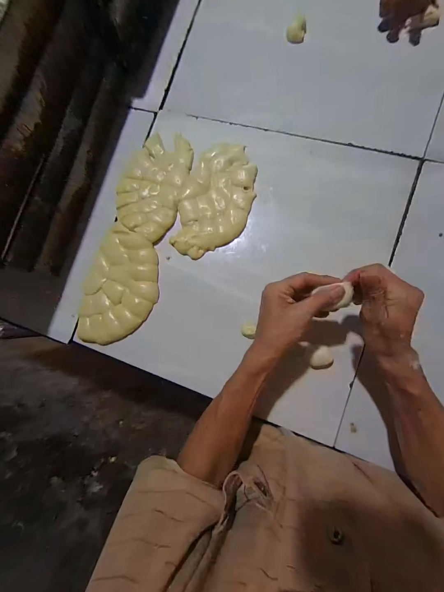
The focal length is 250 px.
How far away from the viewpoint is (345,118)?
0.612 meters

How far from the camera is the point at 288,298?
12.22 inches

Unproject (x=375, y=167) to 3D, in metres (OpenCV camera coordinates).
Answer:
(0.242, -0.202, 0.395)

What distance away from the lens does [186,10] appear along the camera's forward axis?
54.9 centimetres

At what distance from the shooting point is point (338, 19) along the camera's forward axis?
547 millimetres

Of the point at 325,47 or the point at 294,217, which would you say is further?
the point at 325,47

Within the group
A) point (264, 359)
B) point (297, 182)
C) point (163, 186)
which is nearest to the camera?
point (264, 359)

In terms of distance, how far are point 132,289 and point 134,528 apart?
0.337m

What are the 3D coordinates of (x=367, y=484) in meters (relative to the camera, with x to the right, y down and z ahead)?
(0.187, 0.242, 0.323)

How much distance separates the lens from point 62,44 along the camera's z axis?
0.394 metres

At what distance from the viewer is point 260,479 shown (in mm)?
278

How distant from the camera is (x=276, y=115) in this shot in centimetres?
67.0

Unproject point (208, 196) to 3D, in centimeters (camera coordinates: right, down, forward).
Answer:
(-2.6, -18.4, 46.5)

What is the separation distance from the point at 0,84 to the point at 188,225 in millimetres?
310

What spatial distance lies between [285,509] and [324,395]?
0.661 ft

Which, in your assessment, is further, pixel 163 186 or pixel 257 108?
pixel 257 108

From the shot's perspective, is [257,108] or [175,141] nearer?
[175,141]

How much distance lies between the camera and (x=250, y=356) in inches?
12.14

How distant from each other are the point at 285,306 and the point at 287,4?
0.713m

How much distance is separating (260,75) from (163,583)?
0.916 m

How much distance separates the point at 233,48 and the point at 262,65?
3.11 inches

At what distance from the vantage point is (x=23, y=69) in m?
0.357

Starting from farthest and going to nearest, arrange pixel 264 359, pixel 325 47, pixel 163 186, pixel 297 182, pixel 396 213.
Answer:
pixel 325 47, pixel 163 186, pixel 297 182, pixel 396 213, pixel 264 359
